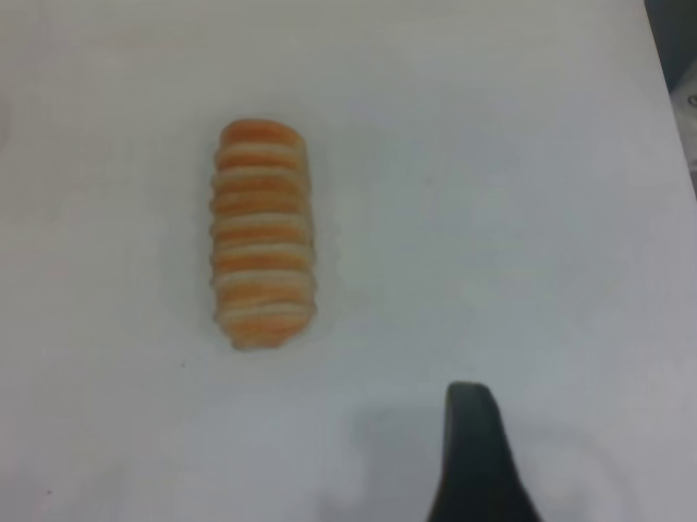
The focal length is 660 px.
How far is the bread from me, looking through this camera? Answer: 390 mm
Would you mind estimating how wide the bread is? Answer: 63 mm
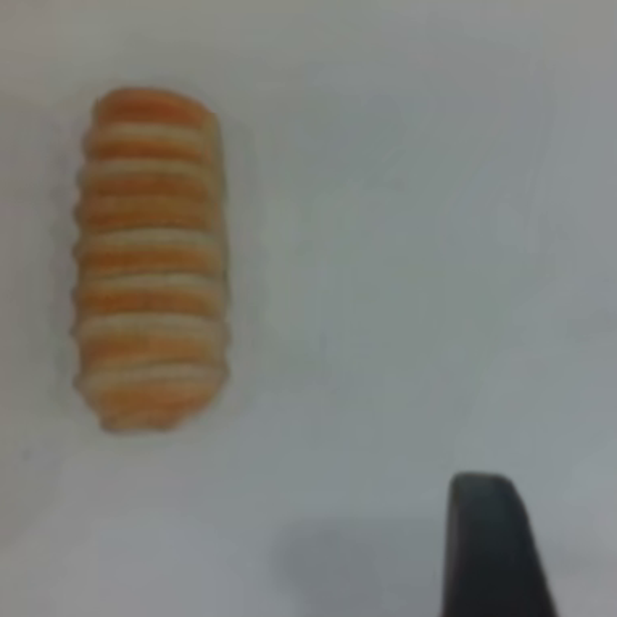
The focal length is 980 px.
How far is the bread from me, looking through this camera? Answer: 391 mm
